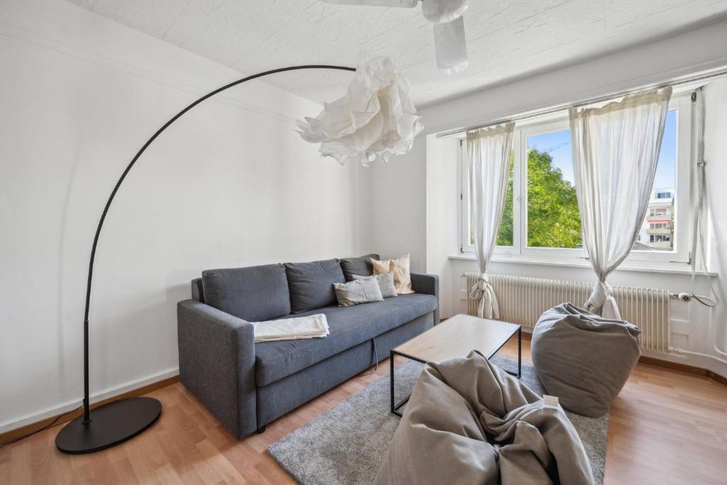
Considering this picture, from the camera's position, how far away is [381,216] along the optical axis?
4023 millimetres

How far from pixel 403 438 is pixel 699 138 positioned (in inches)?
128

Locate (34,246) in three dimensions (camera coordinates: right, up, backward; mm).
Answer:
(-1969, -21, -1810)

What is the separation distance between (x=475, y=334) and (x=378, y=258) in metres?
1.74

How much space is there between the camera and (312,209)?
3432 millimetres

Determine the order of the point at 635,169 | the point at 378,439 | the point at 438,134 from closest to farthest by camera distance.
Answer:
the point at 378,439 < the point at 635,169 < the point at 438,134

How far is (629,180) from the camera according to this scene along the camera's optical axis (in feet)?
8.57

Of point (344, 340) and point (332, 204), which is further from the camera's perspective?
point (332, 204)

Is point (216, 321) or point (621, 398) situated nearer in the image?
point (216, 321)

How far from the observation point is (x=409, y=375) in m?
2.41

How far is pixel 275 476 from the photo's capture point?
1.47 m

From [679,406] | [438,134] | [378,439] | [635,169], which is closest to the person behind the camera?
[378,439]

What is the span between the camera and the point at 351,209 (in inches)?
153

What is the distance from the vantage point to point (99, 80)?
2.01 metres

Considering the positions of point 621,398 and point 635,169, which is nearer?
point 621,398

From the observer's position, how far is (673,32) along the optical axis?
7.36 feet

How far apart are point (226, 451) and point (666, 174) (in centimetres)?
393

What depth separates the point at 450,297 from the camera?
387cm

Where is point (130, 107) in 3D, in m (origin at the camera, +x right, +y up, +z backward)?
(-1.65, 0.96, -2.15)

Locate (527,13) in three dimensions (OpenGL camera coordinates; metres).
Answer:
(1.10, 1.53, -2.03)

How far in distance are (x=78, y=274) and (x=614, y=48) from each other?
430cm

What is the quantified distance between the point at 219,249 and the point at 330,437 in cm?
175

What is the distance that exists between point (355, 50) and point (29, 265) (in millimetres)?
2615
